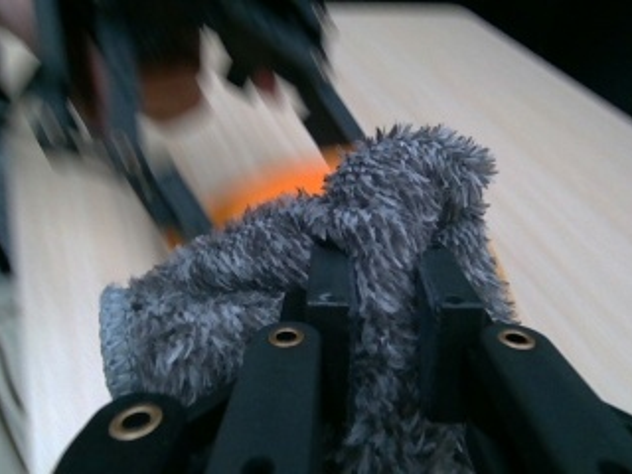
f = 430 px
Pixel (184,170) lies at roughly 12in from the camera.
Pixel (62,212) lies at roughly 10in from the camera.
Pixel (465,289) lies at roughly 3in from the camera.
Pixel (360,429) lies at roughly 3in from the camera.
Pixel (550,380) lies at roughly 2in from the camera.
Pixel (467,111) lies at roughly 17in from the camera.
